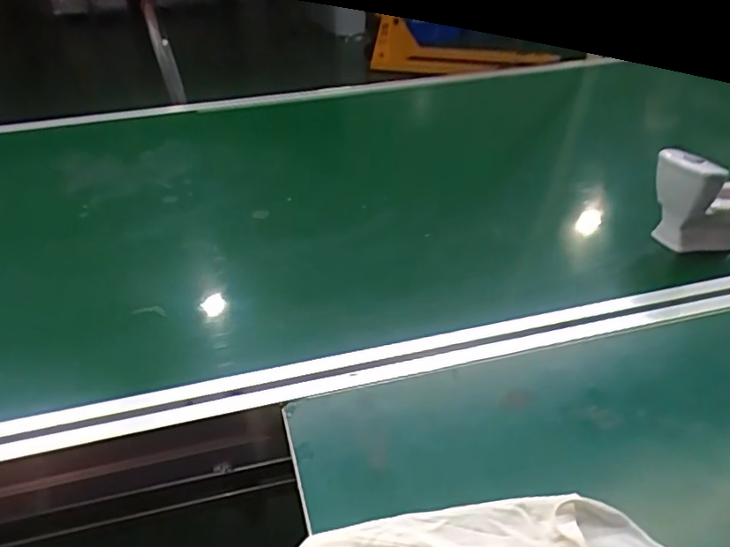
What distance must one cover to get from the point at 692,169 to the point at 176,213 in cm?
60.8

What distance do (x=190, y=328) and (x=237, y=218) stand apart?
0.287m

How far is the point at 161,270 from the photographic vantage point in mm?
856

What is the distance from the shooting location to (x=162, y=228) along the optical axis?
0.788 m

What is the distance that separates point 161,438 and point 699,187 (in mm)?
526

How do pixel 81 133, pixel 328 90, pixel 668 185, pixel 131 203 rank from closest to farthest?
pixel 668 185 < pixel 131 203 < pixel 81 133 < pixel 328 90

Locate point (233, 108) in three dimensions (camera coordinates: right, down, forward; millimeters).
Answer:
(-254, -317, 1054)

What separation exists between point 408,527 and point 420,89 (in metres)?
1.026

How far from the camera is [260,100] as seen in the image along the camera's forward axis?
1077mm

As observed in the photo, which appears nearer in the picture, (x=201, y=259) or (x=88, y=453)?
(x=88, y=453)

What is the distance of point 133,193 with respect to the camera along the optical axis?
77.0 cm

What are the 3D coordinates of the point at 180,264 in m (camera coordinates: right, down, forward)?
(-0.288, -0.015, 0.847)

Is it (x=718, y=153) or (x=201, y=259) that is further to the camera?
(x=718, y=153)

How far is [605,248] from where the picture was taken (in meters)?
1.984

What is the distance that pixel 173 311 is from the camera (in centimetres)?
92.8

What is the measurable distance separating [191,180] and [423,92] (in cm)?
64.6

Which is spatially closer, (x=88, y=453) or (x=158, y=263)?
(x=88, y=453)

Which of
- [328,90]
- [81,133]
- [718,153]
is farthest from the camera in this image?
[718,153]

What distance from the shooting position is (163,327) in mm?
952

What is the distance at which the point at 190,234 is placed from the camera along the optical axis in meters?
0.783

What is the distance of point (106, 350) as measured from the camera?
0.973 metres

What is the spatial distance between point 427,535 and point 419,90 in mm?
1034

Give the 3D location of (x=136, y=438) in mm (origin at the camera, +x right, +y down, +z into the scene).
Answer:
(-166, 120, 393)
